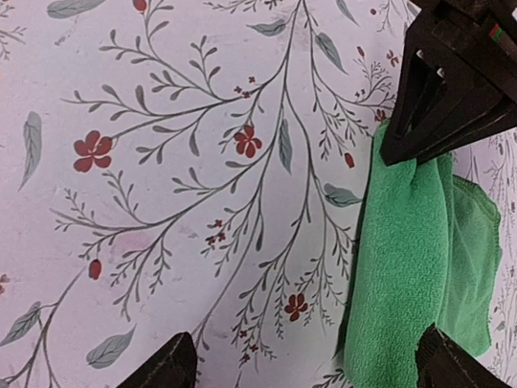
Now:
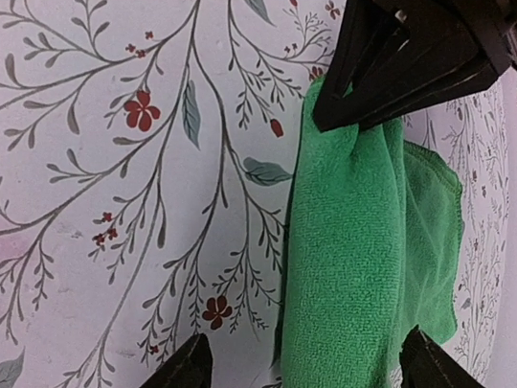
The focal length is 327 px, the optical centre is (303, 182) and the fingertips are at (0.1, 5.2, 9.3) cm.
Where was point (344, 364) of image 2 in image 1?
[399, 345]
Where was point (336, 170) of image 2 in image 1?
[399, 195]
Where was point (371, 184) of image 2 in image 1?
[427, 207]
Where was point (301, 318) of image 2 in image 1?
[367, 310]
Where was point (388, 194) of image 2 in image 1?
[439, 216]
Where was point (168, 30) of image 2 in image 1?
[266, 76]
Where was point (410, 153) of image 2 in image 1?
[455, 185]
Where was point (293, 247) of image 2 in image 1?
[363, 255]
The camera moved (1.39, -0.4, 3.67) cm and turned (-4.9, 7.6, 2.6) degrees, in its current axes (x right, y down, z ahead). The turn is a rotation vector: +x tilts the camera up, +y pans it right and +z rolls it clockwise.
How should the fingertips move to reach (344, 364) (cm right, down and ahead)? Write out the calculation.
In image 1: (399, 345)
Lens distortion: large, but it has little effect on this depth
With the camera's turn undone = (399, 345) rotated by (4.9, -7.6, -2.6) degrees = (357, 304)
Shift in y = 304 − 364 = -60 px
Pixels from centre = 304 − 182 = 122 px
Depth = (focal length × move down − pixels from centre × move ahead) ÷ shift = (327 × (-0.4) − 122 × 3.67) ÷ (-60) = (-130.8 − 447.74) ÷ (-60) = -578.54 ÷ (-60) = 9.6 cm
Right of the camera ≈ 1.4 cm
Down from the camera ≈ 6.0 cm
From the fingertips = (right, down, depth) − fingertips = (1.4, 6.0, 9.6) − (0.1, 5.2, 9.3) = (1.3, 0.8, 0.3) cm
Between the fingers? yes
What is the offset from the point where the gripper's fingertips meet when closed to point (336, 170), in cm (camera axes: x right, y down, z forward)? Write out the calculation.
In image 1: (399, 195)
Lens distortion: too large to triangulate
Estimated depth ≈ 13.4 cm
Right of the camera = (x − centre x) × depth ÷ focal length = (336 − 303) × 13.4 ÷ 327 = 1.4 cm
Down from the camera = (y − centre y) × depth ÷ focal length = (170 − 182) × 13.4 ÷ 327 = -0.5 cm
From the fingertips = (right, down, depth) − fingertips = (1.4, -0.5, 13.4) − (0.1, 5.2, 9.3) = (1.3, -5.7, 4.1) cm
Between the fingers? no
